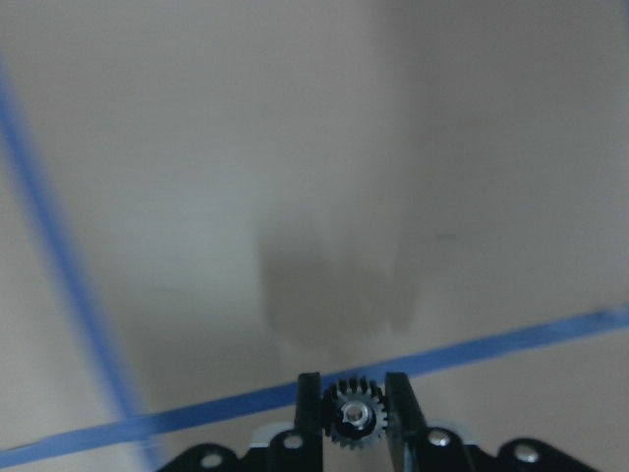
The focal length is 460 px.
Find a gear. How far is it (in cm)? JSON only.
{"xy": [355, 410], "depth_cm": 13.6}
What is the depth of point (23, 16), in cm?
15.9
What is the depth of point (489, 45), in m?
0.165
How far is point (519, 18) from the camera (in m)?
0.164
